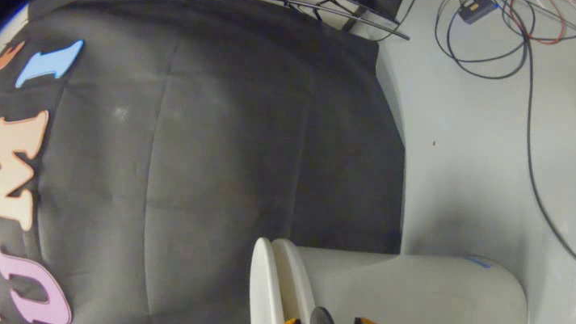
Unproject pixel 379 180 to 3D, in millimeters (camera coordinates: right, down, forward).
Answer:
(230, 50, 631)

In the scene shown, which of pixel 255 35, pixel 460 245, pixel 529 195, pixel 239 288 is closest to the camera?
pixel 529 195

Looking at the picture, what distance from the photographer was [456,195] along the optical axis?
42.5 cm

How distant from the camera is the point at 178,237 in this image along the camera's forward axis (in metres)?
0.51

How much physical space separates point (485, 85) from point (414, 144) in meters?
0.26

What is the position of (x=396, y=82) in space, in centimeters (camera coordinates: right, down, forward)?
(31.0, -29.1, 70.7)

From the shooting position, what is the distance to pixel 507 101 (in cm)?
32.6

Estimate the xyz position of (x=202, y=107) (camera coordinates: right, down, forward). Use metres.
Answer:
(-0.204, -0.152, 0.584)

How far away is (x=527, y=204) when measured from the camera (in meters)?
0.26

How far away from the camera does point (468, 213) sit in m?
0.38

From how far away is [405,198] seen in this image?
58.3cm

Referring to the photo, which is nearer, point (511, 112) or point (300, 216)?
point (511, 112)

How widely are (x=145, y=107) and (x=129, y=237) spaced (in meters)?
0.35

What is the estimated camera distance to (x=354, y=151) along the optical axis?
2.105ft

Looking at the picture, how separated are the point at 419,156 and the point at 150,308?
0.77m

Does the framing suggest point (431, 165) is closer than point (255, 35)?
Yes

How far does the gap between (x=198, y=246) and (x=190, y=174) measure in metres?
0.18

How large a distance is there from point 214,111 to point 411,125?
48.3 centimetres

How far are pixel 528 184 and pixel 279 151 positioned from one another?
1.665ft

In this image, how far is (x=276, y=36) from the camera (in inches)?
28.53

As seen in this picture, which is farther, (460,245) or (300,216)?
(300,216)

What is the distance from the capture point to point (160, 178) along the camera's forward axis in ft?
1.74

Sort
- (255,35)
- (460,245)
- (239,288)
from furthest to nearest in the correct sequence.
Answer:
1. (255,35)
2. (239,288)
3. (460,245)
